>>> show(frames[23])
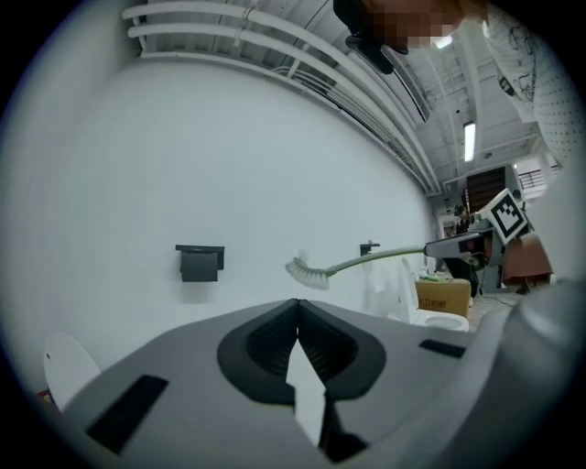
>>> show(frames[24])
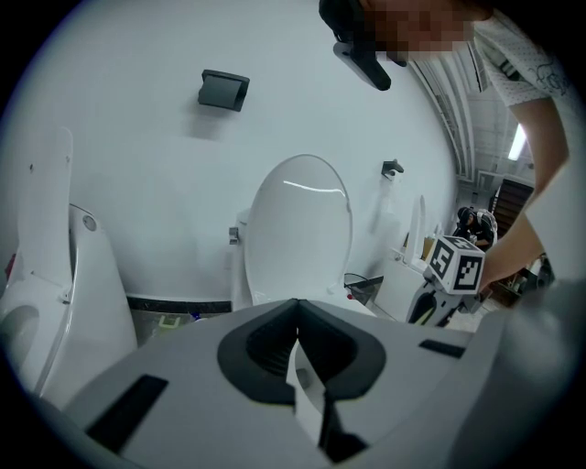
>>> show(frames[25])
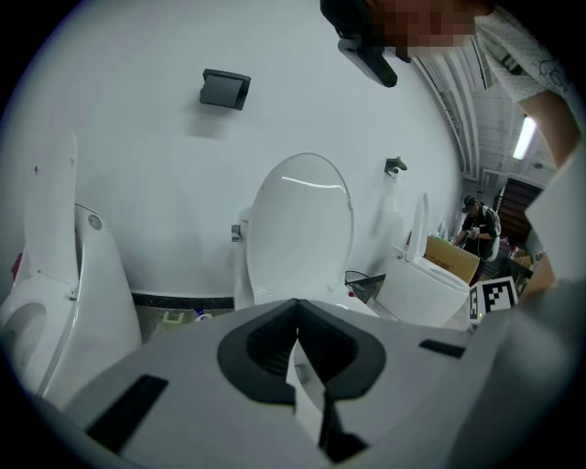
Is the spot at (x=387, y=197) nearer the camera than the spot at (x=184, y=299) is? No.
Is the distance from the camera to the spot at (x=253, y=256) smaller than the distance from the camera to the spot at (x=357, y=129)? Yes.
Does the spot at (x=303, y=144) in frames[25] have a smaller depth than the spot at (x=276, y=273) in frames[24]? No.
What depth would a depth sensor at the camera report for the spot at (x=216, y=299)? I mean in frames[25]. 25.7 in.
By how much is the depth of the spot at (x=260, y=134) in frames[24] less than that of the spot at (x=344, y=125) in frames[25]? 4.8 in.
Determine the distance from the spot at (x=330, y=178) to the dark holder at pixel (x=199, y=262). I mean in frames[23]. 37.3 in.
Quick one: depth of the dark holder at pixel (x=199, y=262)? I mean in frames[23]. 17.0 in.
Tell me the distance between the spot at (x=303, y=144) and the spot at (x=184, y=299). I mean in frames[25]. 38.9 in.
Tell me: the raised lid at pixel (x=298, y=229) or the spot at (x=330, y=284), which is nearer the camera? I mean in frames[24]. The raised lid at pixel (x=298, y=229).
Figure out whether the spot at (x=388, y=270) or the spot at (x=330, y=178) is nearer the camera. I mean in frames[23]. The spot at (x=330, y=178).
